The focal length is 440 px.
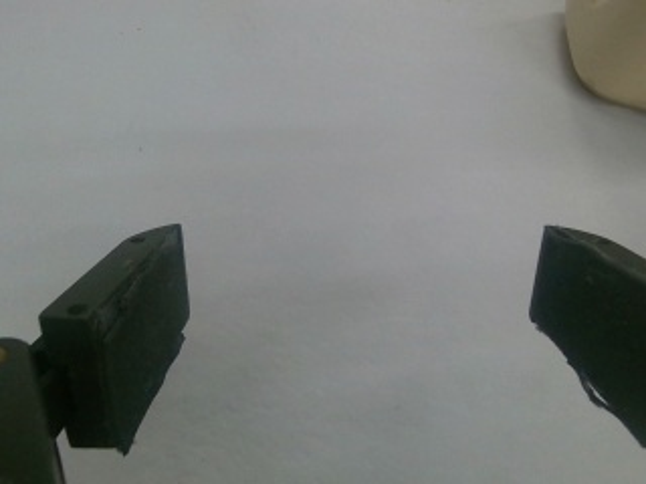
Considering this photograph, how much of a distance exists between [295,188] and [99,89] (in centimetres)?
8.5

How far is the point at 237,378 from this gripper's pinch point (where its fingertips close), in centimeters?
5.1

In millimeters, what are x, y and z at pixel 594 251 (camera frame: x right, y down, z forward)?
(50, 2, 82)

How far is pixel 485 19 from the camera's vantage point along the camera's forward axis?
0.765ft

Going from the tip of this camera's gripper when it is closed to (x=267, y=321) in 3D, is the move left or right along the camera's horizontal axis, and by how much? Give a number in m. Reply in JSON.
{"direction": "left", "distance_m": 0.025}

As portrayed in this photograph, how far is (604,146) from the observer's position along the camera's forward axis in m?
0.20

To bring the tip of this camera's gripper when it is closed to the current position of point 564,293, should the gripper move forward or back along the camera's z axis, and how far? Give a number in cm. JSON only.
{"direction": "back", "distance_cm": 2.3}

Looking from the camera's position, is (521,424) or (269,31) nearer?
(521,424)

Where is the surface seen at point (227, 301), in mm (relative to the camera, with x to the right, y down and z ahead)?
(-30, 18, 135)

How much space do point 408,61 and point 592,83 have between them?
88 mm

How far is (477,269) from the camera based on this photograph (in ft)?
0.52

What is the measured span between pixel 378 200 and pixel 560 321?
8.5cm

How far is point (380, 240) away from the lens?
0.16 metres

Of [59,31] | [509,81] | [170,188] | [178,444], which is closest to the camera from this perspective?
[178,444]

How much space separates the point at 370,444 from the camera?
12.2 cm

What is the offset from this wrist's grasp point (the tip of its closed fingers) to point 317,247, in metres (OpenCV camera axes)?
(-0.010, 0.000, 0.038)

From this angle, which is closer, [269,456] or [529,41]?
[269,456]

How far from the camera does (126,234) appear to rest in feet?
0.46

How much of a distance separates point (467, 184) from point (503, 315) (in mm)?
55

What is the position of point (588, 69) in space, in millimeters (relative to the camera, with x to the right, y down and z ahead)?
(125, -81, 207)

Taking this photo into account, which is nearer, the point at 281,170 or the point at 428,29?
the point at 281,170

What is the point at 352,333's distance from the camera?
138 millimetres

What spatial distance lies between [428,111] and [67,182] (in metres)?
0.14

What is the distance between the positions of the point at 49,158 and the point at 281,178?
80 millimetres

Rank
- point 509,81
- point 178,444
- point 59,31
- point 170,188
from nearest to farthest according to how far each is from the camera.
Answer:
point 178,444
point 170,188
point 59,31
point 509,81

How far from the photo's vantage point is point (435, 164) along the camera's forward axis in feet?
0.58

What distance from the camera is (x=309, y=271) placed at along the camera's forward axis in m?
0.14
